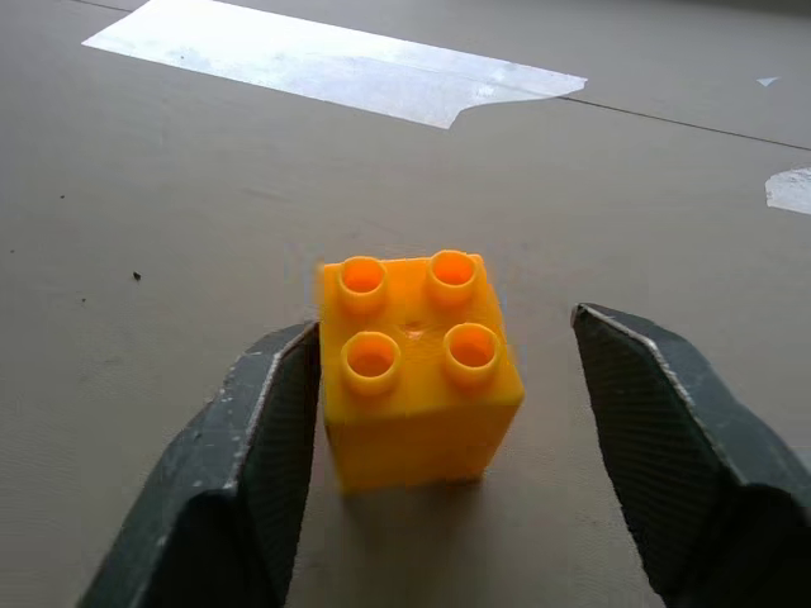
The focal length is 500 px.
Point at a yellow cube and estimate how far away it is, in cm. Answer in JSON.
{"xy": [416, 367], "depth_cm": 8.4}
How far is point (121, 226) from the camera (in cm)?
14.8
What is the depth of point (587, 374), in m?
0.100
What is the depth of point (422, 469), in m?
0.101
